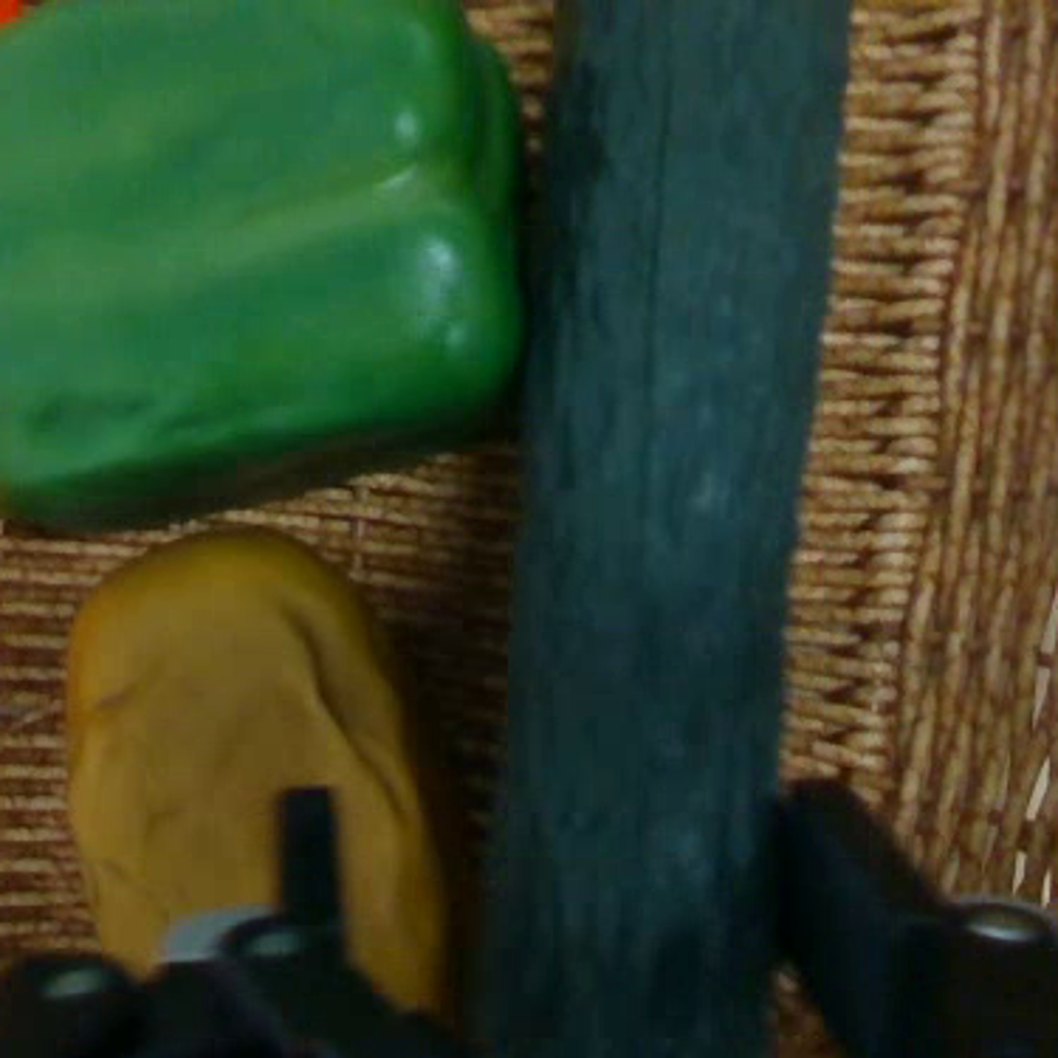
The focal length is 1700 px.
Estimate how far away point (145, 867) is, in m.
0.22
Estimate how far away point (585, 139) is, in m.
0.19
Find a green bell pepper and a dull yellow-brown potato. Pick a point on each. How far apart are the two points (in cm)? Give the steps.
Green bell pepper: at (215, 224), depth ~ 20.5 cm
Dull yellow-brown potato: at (229, 661), depth ~ 21.9 cm
Difference across the image ~ 5.3 cm
Depth difference = 21.9 - 20.5 = 1.4 cm
Total distance = sqrt(difference across the image**2 + depth difference**2) = sqrt(5.3**2 + 1.4**2) = 5.5 cm
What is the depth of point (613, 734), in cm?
18.5
